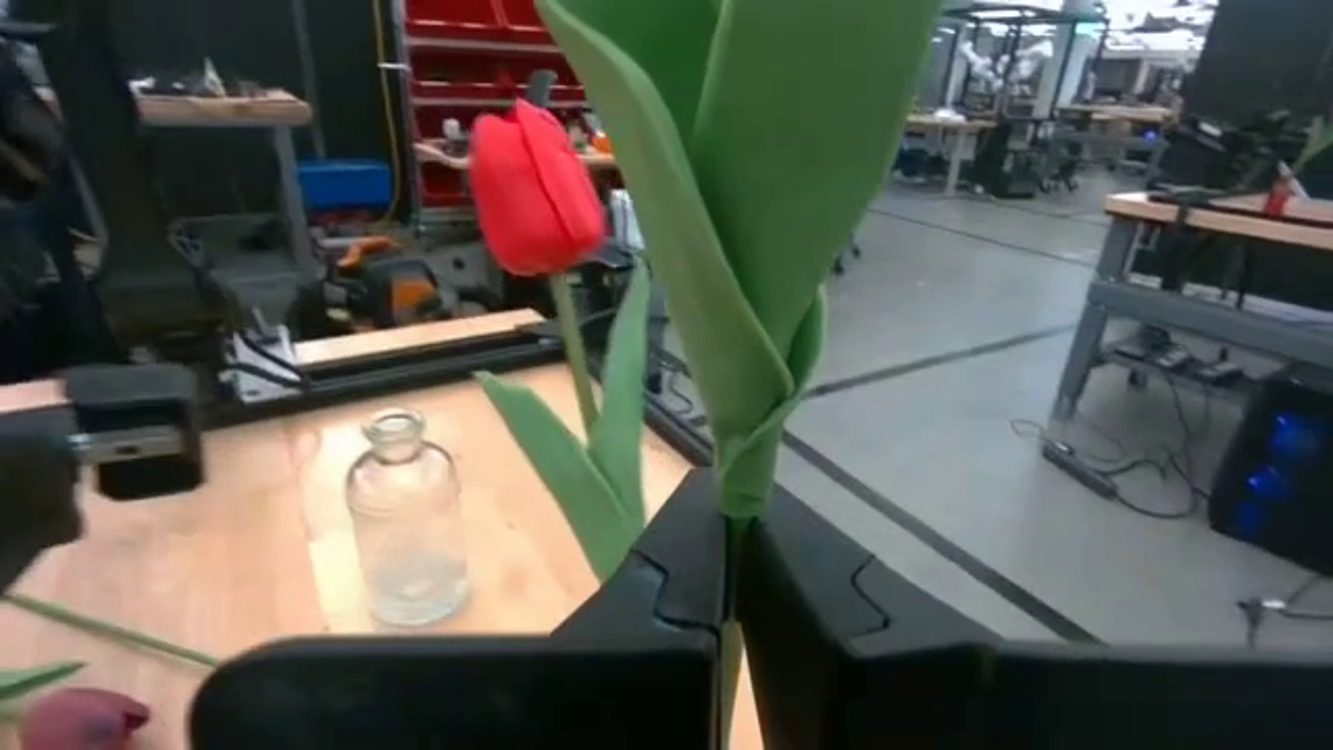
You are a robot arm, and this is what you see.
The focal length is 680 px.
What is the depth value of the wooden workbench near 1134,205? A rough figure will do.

The picture puts the wooden workbench near 1134,205 at a depth of 211 cm.

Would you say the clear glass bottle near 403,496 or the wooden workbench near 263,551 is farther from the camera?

Of the clear glass bottle near 403,496 and the wooden workbench near 263,551, the more remote from the camera is the wooden workbench.

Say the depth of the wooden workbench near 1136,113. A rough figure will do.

The depth of the wooden workbench near 1136,113 is 494 cm.

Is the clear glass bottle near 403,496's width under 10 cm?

Yep

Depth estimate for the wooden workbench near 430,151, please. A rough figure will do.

The distance between the camera and the wooden workbench near 430,151 comes out to 312 cm.

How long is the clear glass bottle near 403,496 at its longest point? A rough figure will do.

The longest visible dimension of the clear glass bottle near 403,496 is 13 cm.

